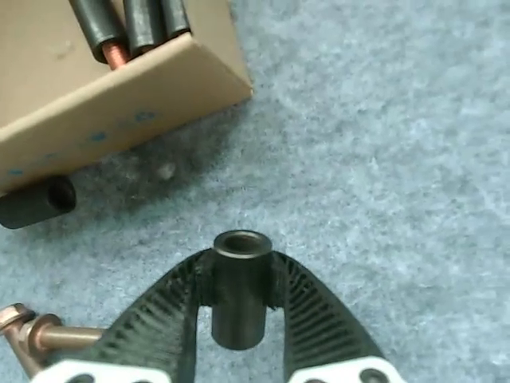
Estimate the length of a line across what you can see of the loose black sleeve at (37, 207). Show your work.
Real span: about 1.8 cm
Endpoints: (30, 184), (42, 221)
Apparent span = sqrt((42 - 30)^2 + (221 - 184)^2) = 39 px
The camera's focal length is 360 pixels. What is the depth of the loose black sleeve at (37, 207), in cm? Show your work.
Depth = focal length * real span / apparent span = 360 * 1.8 / 39 = 16.6 cm
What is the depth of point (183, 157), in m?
0.161
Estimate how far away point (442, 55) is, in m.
0.130
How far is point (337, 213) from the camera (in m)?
0.139
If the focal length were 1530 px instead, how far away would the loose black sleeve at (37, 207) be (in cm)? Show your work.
Depth = focal length * real span / apparent span = 1530 * 1.8 / 39 = 70.6 cm
